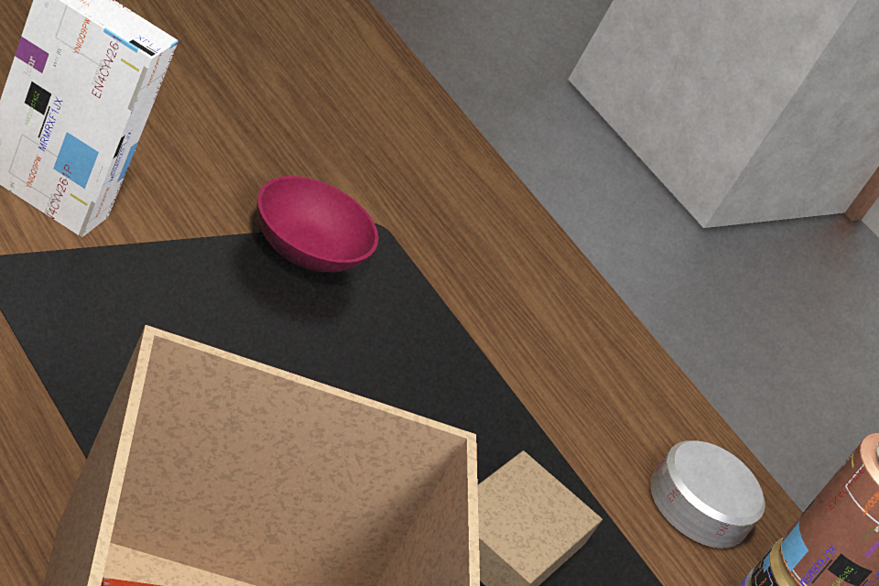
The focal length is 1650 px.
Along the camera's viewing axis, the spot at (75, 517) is 91.6 centimetres out.
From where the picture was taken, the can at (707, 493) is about 124.2 centimetres away.
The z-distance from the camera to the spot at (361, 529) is 99.8 centimetres.
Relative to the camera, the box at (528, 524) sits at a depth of 113.8 centimetres.
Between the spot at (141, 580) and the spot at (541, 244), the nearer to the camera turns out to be the spot at (141, 580).
